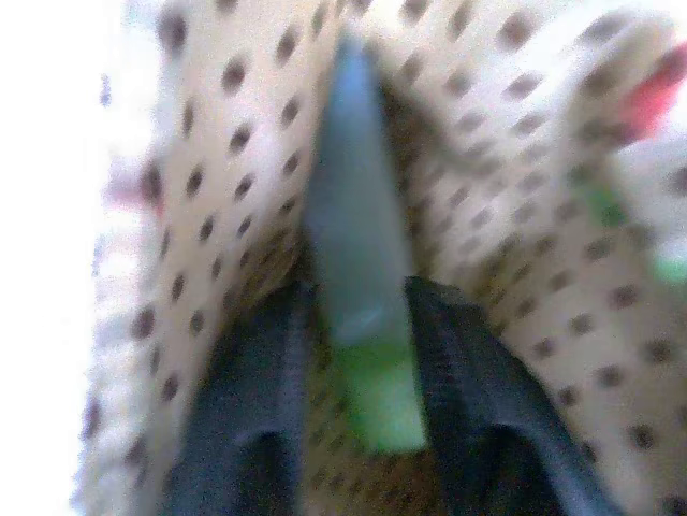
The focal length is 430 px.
If you measured straight from the spot at 480,432 to the spot at 360,269 with a ruler, what would you get? Reply in plain English.
Roughly 48 mm in a straight line.

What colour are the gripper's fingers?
The gripper's fingers are black.

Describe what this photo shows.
A blurry view shows two black gripper fingers on either side of a long, narrow object that is pale grey-blue with a bright green end. Around it is rumpled pale cloth with dark spots, with some red and green patches towards the right. The left edge of the photo is washed out to white.

Is the spot at 488,213 less than 200 mm from the camera? (yes/no)
yes

How far into the scene is the spot at 360,269, counting from the camera? Reply in plain English.
Depth: 100 mm.

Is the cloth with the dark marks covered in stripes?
No, the dark marks on the cloth are spots, not stripes.

Give me the direct distance from the spot at 488,213 to the spot at 259,154. Reply in plain English.
It comes to 70 mm.

